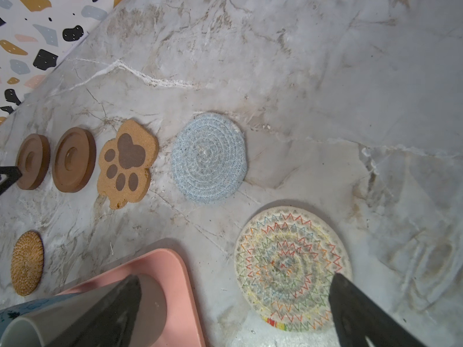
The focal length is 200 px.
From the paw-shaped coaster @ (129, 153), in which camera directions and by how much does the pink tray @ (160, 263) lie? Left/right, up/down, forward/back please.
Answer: Right 6.3 cm, down 13.2 cm, back 4.6 cm.
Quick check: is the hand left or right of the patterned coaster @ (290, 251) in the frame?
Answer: Left.
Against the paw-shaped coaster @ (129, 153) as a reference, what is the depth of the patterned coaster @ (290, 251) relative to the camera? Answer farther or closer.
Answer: Closer.
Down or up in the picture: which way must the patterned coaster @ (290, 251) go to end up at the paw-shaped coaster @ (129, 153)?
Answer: Up.
